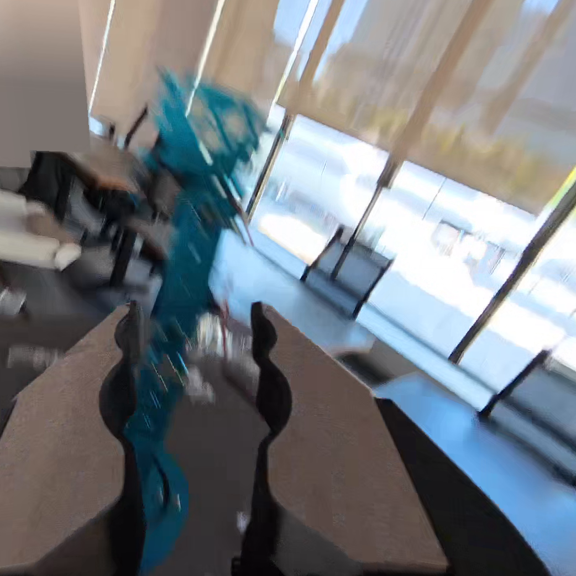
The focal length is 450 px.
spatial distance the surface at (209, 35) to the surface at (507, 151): 10.3 feet
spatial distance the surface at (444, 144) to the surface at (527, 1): 2.9 feet
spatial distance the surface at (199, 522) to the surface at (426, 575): 1.3 feet
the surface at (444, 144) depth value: 12.2 feet
